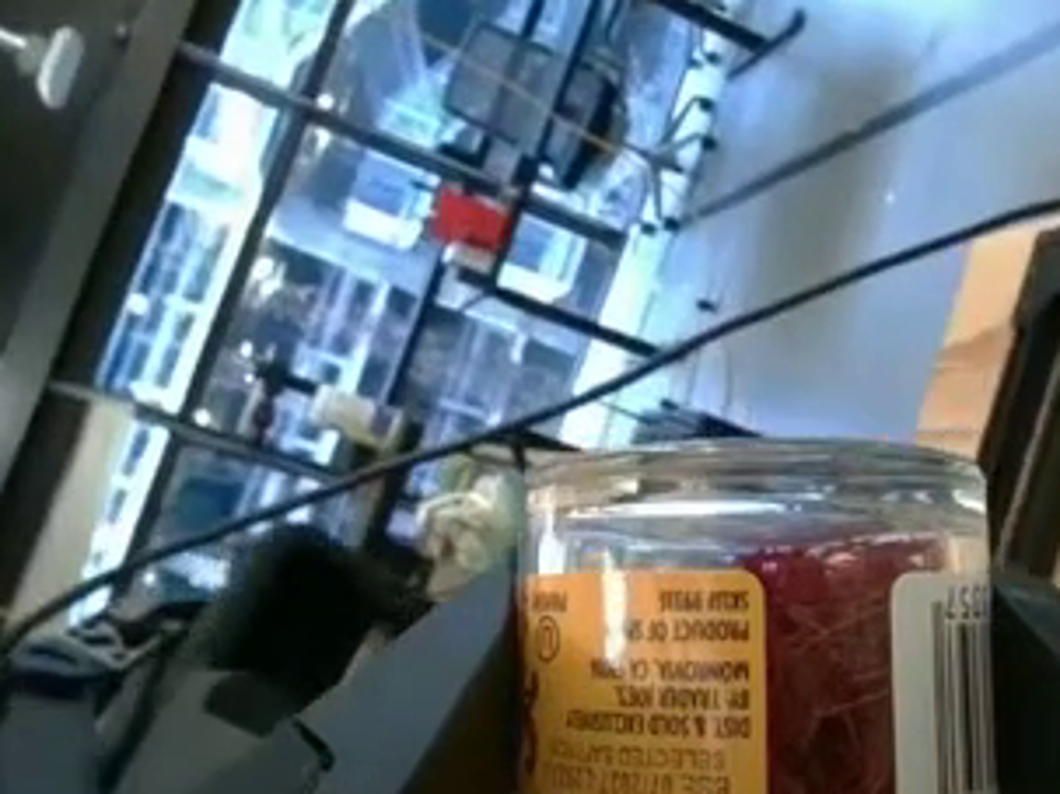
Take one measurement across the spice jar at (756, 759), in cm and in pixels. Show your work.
True size ≈ 3.6 cm
Edge pixels: (523, 759), (991, 759)
Apparent size = 991 - 523 = 468 px
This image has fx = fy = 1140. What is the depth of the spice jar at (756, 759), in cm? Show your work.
Depth = focal length × true size / apparent size = 1140 × 3.6 / 468 = 8.8 cm
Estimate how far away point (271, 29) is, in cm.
412.1
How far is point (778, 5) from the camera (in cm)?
467.0
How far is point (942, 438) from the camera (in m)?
0.727
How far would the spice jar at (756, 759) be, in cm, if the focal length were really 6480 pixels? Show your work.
Depth = focal length × true size / apparent size = 6480 × 3.6 / 468 = 49.8 cm
